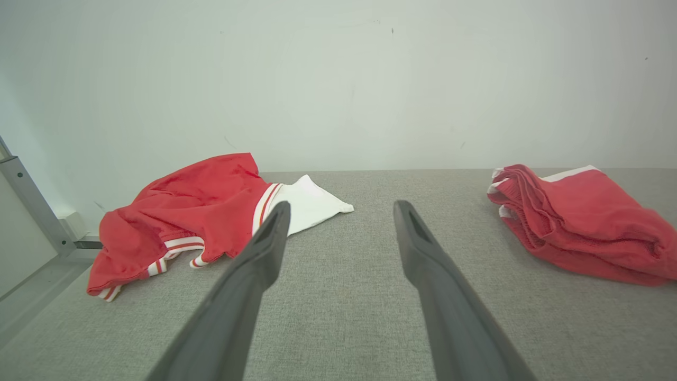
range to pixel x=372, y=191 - 399 mm.
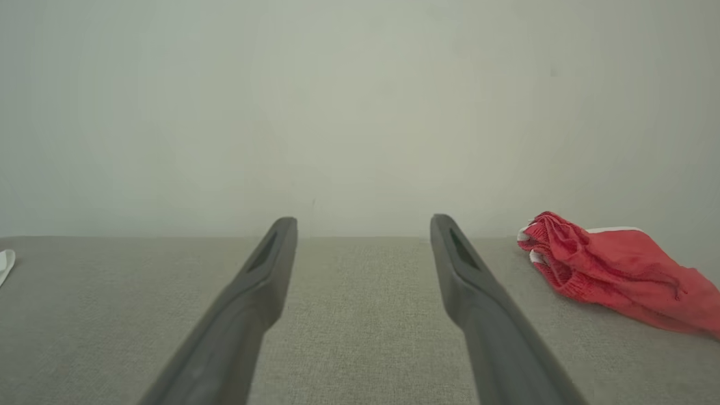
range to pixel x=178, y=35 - 555 mm.
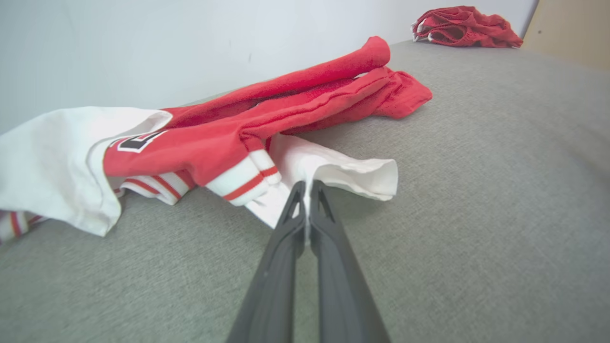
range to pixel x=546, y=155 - 204 mm.
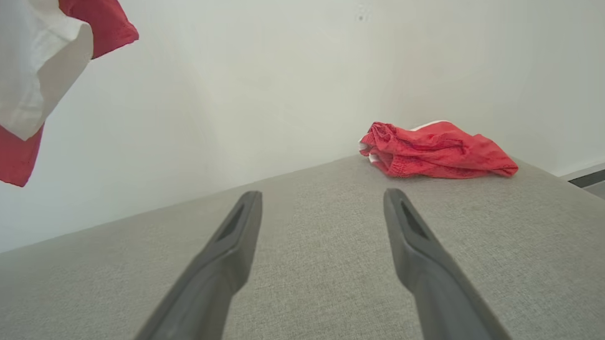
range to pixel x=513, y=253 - 232 mm.
